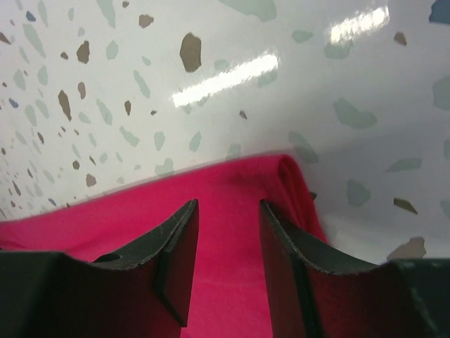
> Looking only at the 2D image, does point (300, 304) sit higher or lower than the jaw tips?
Lower.
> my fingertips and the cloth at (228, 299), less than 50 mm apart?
No.
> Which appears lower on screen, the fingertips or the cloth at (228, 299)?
The cloth at (228, 299).
